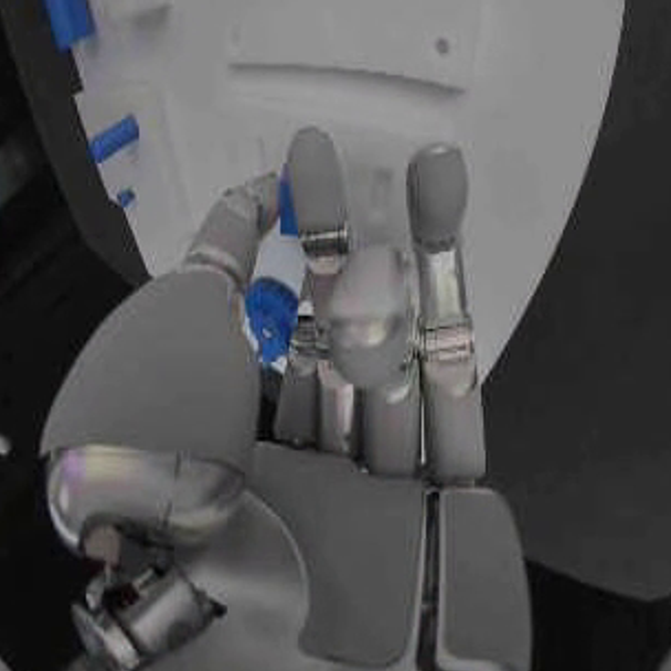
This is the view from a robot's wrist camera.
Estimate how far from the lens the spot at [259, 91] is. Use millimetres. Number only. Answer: 121
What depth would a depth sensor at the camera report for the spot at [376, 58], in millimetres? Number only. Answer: 87
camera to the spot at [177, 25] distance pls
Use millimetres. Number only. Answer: 110
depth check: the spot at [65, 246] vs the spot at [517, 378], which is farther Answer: spot at [65, 246]
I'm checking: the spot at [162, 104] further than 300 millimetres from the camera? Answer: No.
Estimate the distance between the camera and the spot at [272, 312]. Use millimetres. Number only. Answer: 205
